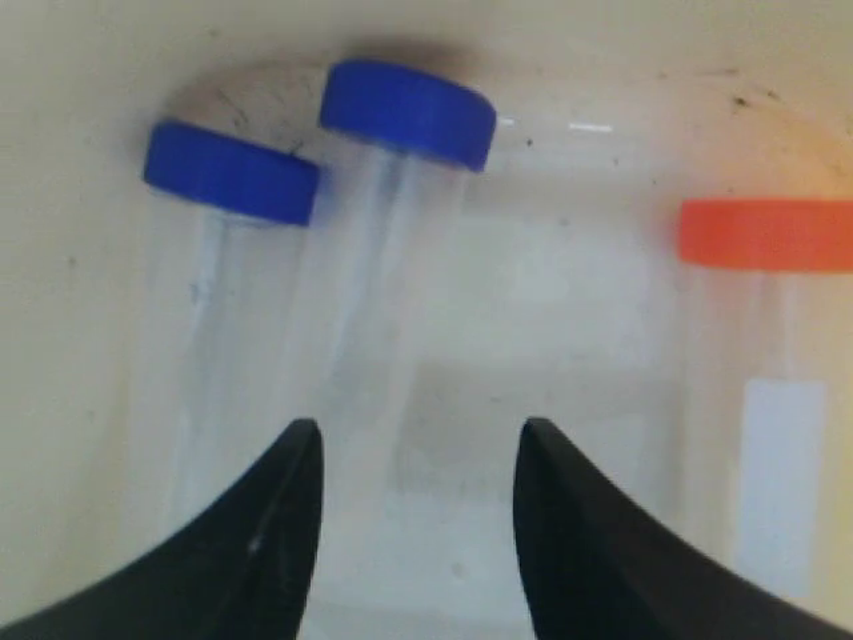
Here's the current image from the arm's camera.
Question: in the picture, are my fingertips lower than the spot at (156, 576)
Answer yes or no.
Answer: no

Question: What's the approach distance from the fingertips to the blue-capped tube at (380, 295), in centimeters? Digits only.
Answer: 3.9

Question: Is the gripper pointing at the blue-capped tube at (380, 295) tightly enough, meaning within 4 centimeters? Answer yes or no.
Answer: yes

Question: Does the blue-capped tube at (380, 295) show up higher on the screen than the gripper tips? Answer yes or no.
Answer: yes

